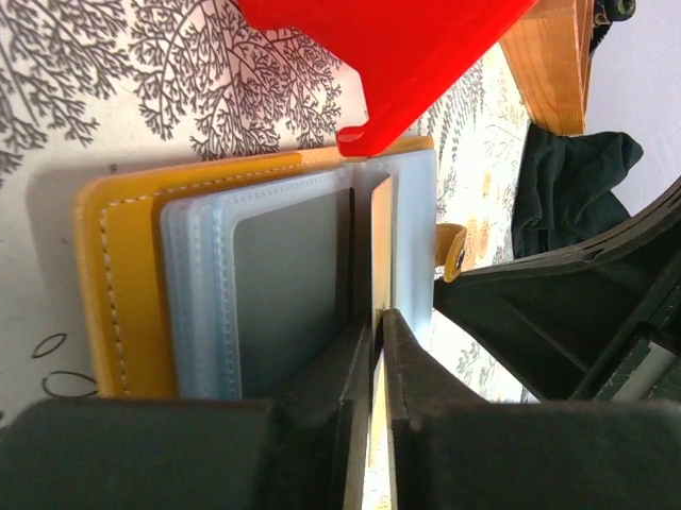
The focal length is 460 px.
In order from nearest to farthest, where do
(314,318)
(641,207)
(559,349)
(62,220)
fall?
(62,220)
(314,318)
(559,349)
(641,207)

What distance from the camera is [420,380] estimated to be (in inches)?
3.34

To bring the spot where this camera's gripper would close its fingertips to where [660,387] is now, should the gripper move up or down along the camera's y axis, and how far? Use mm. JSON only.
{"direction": "down", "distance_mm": 25}

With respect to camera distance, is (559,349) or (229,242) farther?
(559,349)

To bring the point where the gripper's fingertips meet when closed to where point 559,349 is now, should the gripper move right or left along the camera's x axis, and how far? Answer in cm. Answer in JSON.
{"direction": "right", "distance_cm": 7.4}

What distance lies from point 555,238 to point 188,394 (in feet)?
1.479

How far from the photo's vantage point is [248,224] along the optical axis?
0.087m

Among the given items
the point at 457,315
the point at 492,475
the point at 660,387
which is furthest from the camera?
the point at 457,315

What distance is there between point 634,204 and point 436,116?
0.516m

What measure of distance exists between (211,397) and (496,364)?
1.224ft

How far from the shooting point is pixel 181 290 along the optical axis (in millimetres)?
77

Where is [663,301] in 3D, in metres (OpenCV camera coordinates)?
(0.110, 0.016, 0.144)

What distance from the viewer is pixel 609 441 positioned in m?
0.030

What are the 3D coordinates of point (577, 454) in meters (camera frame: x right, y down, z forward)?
(0.016, 0.014, 0.029)

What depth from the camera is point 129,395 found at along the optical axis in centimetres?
7.7

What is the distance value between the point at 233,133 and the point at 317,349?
57 millimetres

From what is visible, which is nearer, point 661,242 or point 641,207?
point 661,242

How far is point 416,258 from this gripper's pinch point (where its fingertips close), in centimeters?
4.2

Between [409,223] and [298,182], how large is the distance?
0.077 m

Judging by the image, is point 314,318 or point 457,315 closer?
point 314,318

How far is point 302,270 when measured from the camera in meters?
0.109

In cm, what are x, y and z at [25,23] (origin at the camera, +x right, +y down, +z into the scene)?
(-4.2, -3.1, 6.6)

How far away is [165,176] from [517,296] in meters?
0.151

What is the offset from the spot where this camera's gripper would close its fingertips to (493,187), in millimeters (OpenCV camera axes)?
(100, -70, 178)

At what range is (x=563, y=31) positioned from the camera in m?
0.272

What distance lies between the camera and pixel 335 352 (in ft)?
0.340

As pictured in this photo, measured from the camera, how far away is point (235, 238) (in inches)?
3.31
